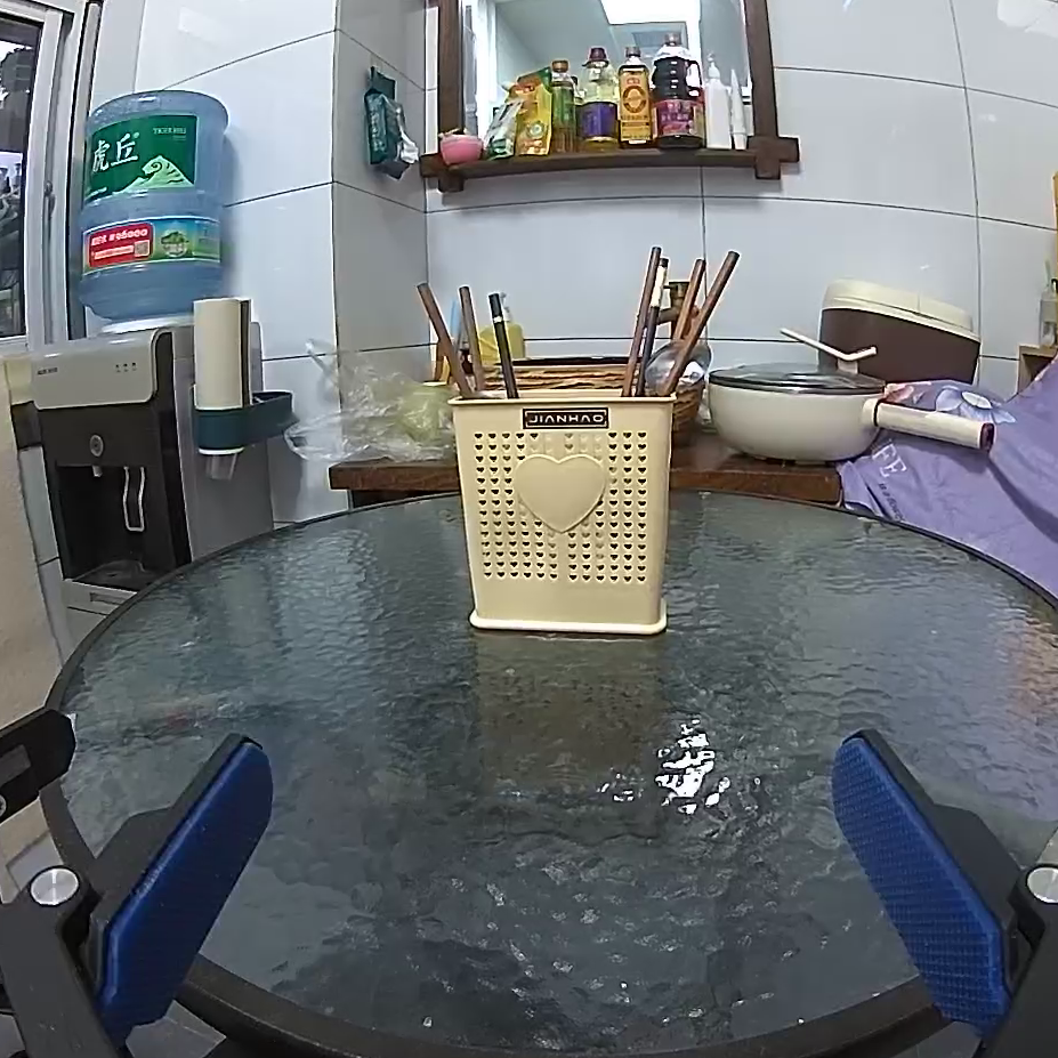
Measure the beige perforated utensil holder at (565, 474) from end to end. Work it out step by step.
True size ≈ 16.0 cm
Opposite edges: (553, 630), (562, 390)
Size in pixels = sqrt((562 - 553)^2 + (630 - 390)^2) = 240 px
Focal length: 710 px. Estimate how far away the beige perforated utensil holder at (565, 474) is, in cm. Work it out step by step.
Depth = focal length * true size / size in pixels = 710 * 16.0 / 240 = 47.3 cm
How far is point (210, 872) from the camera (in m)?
0.091
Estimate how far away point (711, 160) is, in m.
1.212
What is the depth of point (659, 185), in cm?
129.9
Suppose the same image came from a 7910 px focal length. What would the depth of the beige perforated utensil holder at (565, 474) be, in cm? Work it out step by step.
Depth = focal length * true size / size in pixels = 7910 * 16.0 / 240 = 527.3 cm
